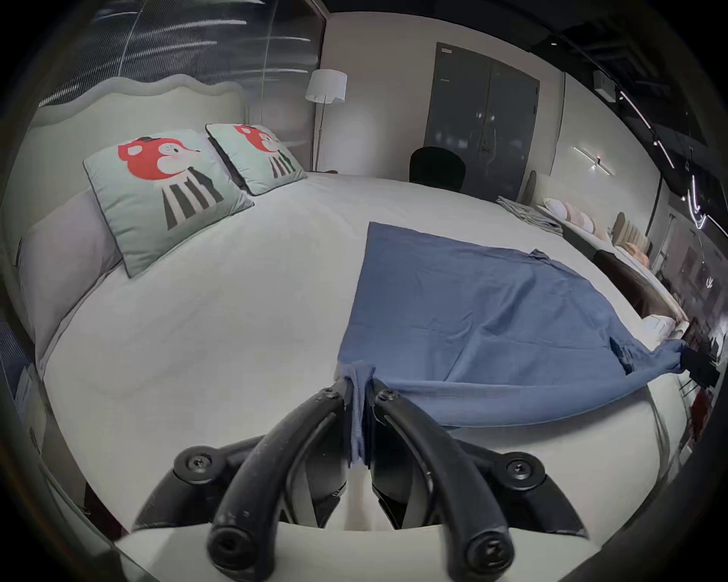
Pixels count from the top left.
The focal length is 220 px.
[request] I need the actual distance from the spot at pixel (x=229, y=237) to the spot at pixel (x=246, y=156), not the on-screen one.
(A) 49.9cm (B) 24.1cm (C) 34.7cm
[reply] A
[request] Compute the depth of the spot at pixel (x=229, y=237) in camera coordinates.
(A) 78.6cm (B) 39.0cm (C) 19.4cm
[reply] B
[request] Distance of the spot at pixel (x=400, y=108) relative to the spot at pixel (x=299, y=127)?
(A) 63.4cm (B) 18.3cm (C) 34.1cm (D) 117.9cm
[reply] D
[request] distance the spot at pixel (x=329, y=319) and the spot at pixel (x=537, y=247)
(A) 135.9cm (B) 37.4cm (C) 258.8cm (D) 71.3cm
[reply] D
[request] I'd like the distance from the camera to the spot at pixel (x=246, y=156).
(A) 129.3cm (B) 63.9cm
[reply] B
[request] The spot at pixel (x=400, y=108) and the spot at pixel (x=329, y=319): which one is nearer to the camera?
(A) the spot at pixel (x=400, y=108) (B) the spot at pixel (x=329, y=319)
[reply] B
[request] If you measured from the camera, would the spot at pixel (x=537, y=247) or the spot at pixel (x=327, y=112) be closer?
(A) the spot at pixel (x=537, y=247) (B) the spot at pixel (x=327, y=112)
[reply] A
